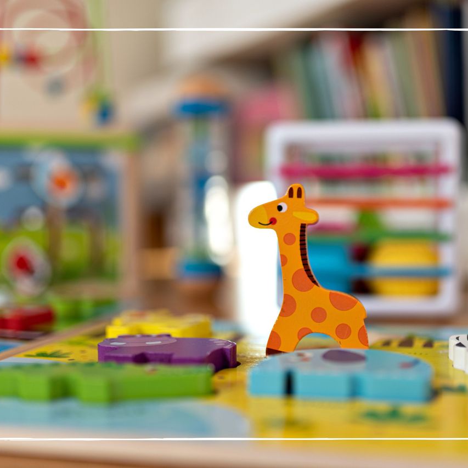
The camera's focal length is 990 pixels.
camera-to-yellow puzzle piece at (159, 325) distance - 531 mm
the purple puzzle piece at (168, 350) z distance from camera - 452 mm
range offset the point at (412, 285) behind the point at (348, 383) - 277 mm
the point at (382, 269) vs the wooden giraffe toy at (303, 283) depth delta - 201 mm
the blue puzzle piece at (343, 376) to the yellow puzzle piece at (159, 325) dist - 151 mm
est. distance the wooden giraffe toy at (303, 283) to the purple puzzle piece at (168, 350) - 69 mm
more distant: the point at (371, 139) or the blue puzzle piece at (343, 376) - the point at (371, 139)
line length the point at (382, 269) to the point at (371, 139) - 91 mm
